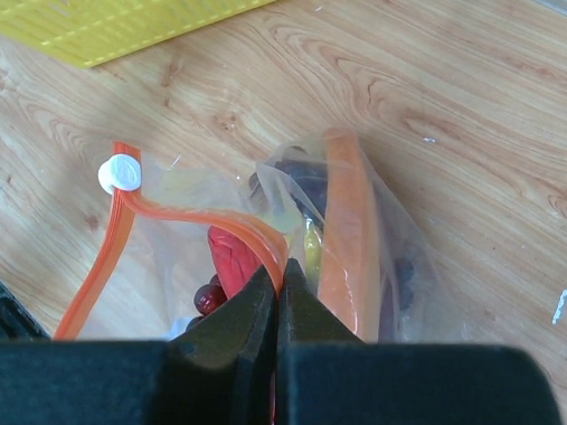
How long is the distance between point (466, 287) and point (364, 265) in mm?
135

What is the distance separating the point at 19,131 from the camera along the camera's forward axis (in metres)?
0.498

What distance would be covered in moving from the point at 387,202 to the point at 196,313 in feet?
0.630

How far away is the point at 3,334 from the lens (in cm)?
44.1

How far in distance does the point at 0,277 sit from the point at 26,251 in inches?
1.65

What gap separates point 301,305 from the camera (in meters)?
0.098

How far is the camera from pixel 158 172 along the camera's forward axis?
0.419 metres

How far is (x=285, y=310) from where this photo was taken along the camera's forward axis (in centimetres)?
9.7

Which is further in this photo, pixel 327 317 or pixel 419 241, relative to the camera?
pixel 419 241

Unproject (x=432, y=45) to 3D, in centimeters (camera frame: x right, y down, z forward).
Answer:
(12.6, -14.1, 36.1)

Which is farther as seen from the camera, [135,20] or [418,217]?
[135,20]

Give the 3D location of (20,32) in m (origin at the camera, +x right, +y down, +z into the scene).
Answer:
(-0.233, -0.160, 0.392)

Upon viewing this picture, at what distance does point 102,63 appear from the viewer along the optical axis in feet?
1.522

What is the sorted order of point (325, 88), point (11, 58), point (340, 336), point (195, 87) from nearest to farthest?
point (340, 336), point (325, 88), point (195, 87), point (11, 58)

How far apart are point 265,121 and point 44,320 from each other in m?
0.297

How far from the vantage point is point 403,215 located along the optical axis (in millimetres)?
345

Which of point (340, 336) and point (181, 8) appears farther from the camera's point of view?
point (181, 8)

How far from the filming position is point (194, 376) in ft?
0.136

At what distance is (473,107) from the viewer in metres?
0.342

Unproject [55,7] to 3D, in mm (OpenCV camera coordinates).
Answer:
(-189, -171, 365)

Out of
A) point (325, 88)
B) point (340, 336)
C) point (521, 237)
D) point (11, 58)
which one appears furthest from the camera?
point (11, 58)

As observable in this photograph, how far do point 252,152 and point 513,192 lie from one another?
8.69 inches

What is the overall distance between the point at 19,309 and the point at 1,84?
0.265 meters
